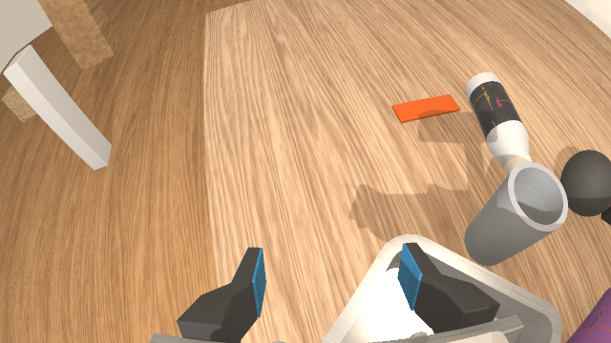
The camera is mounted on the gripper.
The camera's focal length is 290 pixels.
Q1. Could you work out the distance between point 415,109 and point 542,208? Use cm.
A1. 17.3

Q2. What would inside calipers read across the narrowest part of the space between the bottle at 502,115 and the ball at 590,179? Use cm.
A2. 3.5

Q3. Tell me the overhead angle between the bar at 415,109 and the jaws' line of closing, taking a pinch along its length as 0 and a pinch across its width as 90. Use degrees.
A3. 11

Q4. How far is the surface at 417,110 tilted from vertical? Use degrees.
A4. 90

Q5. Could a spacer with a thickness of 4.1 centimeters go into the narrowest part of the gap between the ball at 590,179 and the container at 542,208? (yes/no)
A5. Yes

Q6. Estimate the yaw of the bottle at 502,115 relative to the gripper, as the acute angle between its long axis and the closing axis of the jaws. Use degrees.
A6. 88

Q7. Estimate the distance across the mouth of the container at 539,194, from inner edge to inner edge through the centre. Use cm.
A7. 4.1

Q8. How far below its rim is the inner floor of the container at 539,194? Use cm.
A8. 8.3

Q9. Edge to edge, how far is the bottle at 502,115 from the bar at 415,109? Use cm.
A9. 1.3

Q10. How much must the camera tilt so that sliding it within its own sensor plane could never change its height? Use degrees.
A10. 33

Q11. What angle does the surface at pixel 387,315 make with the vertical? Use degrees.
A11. 90

